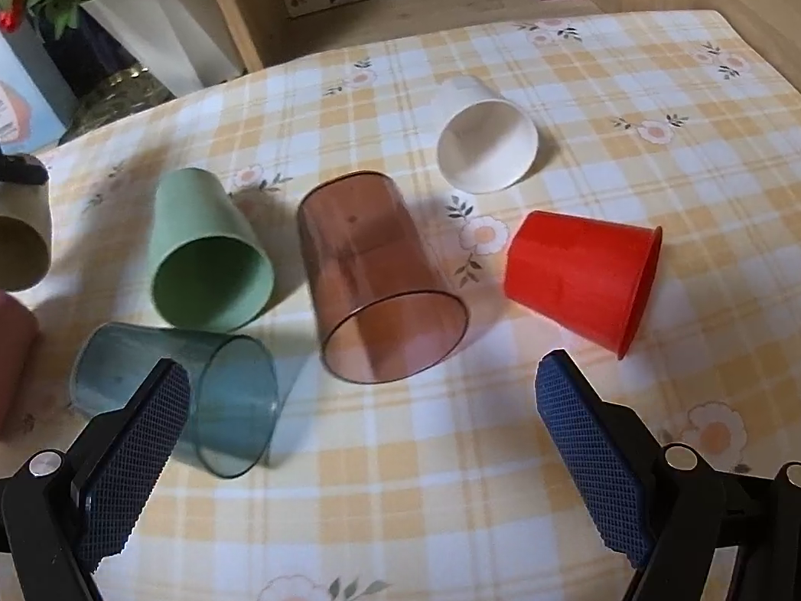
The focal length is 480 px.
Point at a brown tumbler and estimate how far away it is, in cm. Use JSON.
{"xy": [389, 317], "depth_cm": 21.3}
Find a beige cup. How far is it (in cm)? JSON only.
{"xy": [7, 240], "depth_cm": 27.4}
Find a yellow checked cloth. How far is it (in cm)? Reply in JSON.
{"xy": [415, 562], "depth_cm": 17.2}
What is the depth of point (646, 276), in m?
0.201
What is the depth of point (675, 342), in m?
0.201
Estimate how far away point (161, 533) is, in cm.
20.1
